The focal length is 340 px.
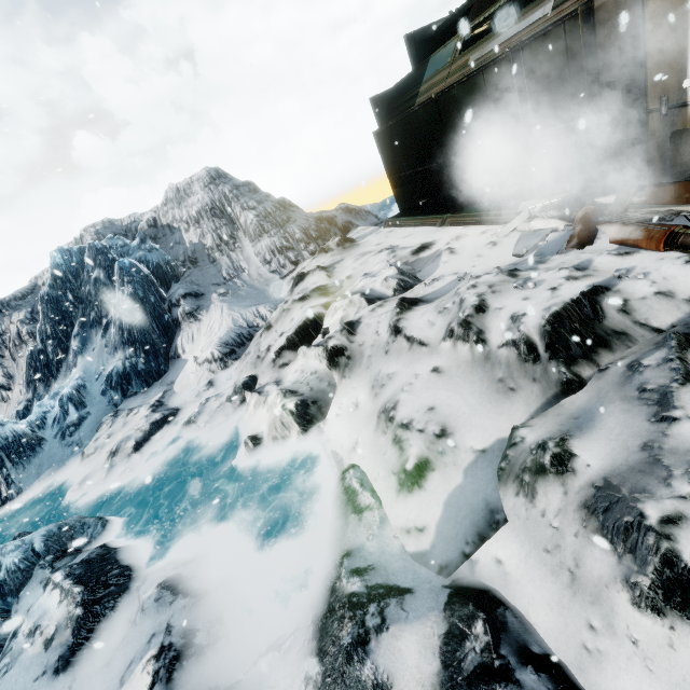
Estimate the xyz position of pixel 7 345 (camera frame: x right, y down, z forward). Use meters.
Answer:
(-14.64, 0.02, 14.95)

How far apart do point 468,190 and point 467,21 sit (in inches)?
184

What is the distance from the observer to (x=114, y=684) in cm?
353

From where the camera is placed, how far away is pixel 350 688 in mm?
2578

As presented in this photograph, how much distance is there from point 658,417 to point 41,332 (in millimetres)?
16961

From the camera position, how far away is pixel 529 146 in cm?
673

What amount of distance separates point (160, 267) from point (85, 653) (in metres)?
12.4

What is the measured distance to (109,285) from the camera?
13.3m

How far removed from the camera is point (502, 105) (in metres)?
6.78

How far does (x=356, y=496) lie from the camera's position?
4.11 m

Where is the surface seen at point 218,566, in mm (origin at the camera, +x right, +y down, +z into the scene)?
(-1618, 2830, 4406)

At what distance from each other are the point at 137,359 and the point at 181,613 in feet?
30.6

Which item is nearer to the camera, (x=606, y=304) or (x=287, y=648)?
(x=287, y=648)

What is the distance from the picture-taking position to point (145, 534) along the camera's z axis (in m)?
5.67

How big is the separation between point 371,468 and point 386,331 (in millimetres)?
2235

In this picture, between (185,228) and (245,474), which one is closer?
(245,474)

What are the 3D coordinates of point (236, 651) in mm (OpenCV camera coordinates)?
(-1078, 3051, 3432)

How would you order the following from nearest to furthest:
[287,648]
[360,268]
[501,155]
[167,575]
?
[287,648] < [167,575] < [501,155] < [360,268]

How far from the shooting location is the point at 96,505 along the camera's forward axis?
7.04m

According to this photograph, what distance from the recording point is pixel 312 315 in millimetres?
7746

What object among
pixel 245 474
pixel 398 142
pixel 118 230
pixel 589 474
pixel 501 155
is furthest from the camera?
pixel 118 230

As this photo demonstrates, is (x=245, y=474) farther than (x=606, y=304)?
Yes

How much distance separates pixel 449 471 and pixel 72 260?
16749 mm
